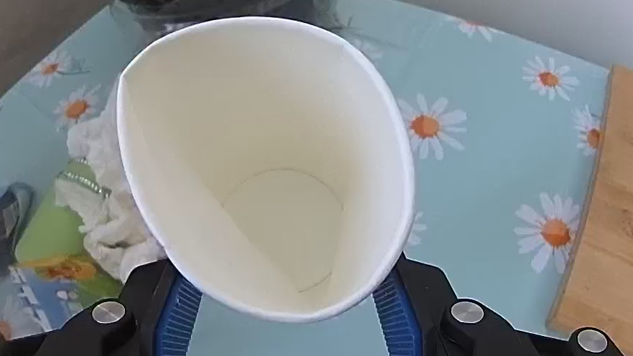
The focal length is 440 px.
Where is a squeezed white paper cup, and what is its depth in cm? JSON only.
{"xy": [264, 142], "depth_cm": 11.2}
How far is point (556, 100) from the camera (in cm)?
32.5
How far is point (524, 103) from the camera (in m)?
0.330
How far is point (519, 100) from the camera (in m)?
0.332
